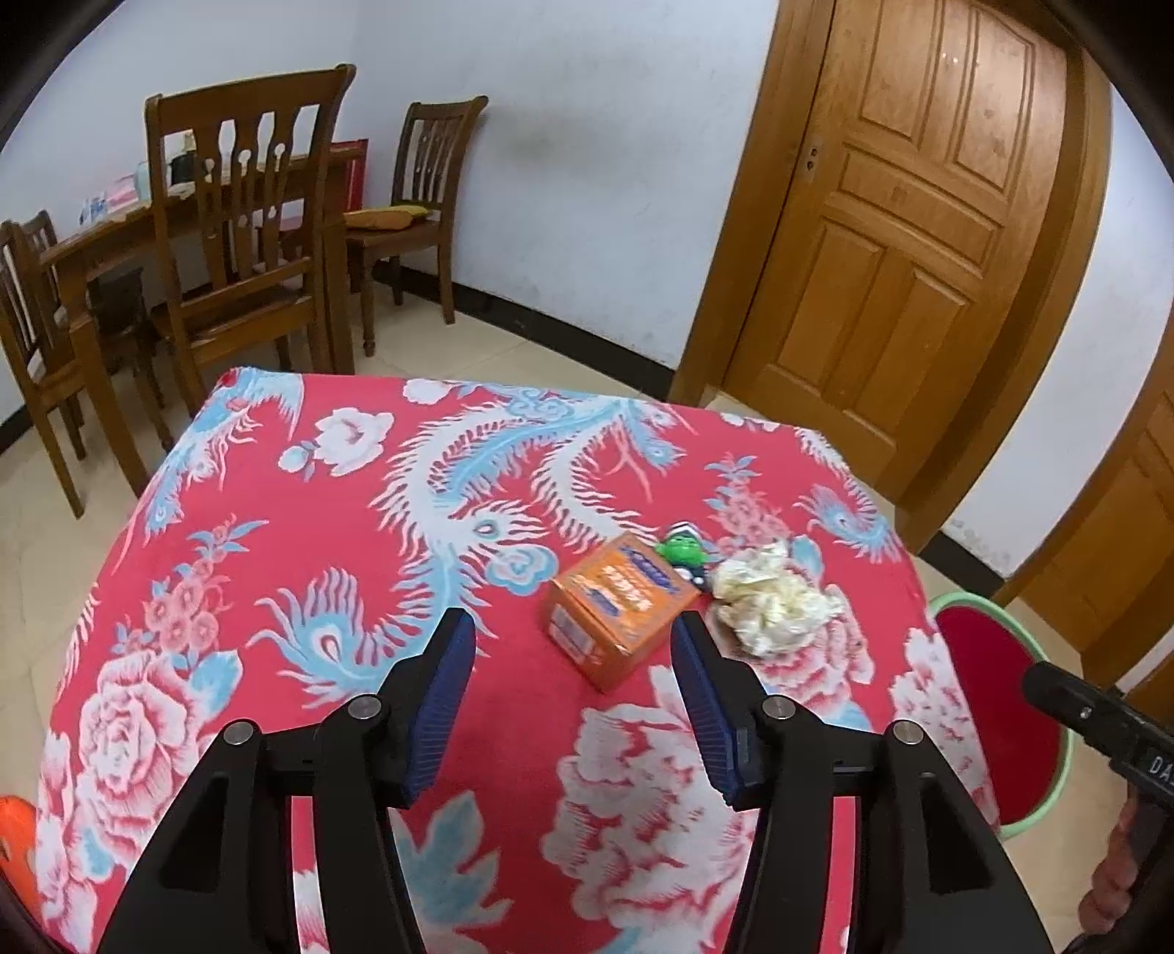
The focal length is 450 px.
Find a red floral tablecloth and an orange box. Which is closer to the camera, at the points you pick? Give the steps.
Red floral tablecloth: pixel (308, 558), depth ≈ 21.3 cm
Orange box: pixel (620, 609), depth ≈ 17.5 cm
Depths: 17.5 < 21.3
Answer: orange box
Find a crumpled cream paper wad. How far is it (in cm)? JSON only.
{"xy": [778, 605], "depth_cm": 19.6}
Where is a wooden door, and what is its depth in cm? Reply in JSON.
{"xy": [902, 242], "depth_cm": 92.0}
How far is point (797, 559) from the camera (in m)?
0.276
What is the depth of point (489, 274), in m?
1.571
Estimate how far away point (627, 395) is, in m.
1.458
